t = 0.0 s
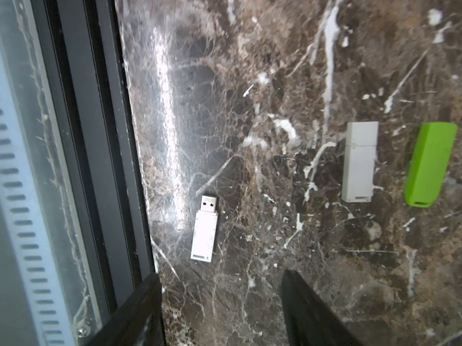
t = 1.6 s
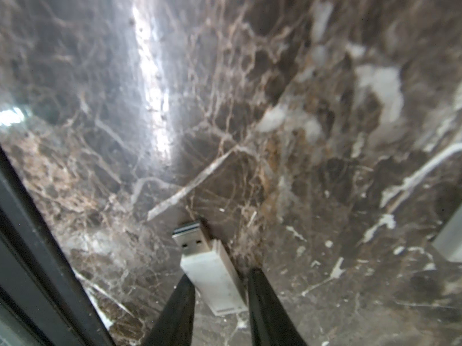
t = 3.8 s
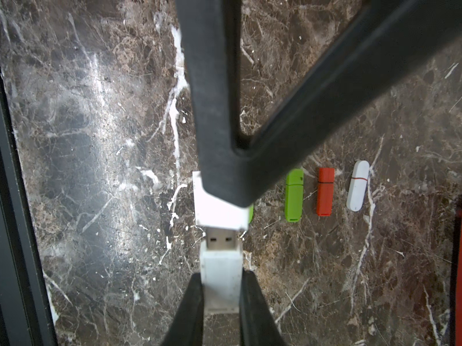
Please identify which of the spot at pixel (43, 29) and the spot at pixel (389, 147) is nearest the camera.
The spot at pixel (43, 29)

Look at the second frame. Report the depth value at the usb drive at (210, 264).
Roughly 81 mm

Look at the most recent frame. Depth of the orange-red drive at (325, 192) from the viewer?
Roughly 239 mm

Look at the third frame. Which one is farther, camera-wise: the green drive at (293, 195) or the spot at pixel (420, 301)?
The spot at pixel (420, 301)

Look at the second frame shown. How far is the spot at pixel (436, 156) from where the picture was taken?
Roughly 66 mm

